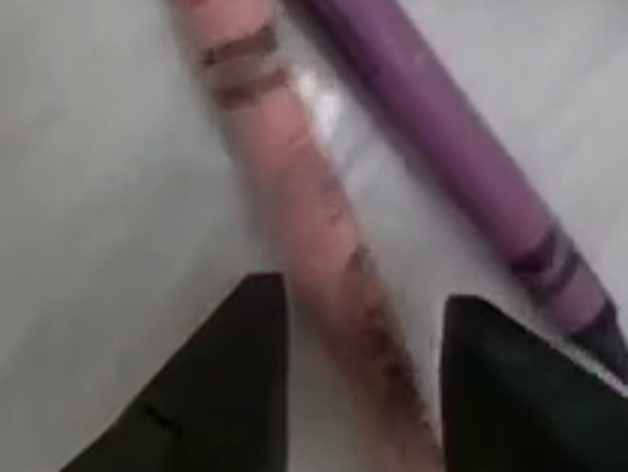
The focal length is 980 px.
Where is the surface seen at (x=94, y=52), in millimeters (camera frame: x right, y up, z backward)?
(-23, 19, -100)

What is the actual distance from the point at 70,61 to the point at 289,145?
2.5 cm

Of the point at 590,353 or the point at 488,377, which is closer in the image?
the point at 488,377

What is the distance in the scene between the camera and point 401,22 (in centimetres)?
10.6

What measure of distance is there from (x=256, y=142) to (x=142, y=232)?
1.6 centimetres

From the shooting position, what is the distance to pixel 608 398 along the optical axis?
8.0 cm

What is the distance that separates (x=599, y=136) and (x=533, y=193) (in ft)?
0.040

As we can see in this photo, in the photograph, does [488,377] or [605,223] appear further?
[605,223]

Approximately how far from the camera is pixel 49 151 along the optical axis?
0.100 m

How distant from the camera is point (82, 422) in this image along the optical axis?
106mm

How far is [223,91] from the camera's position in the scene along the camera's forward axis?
0.344 feet

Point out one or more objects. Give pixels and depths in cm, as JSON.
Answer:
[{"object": "purple crayon", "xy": [353, 34], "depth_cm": 10.6}, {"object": "pink-red crayon", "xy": [277, 124], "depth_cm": 10.6}]

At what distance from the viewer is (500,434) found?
0.086 m

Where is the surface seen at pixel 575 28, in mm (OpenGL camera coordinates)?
(31, 25, -116)

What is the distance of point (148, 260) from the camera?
105 millimetres

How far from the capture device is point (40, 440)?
10.5cm

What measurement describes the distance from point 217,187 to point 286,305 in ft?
0.051
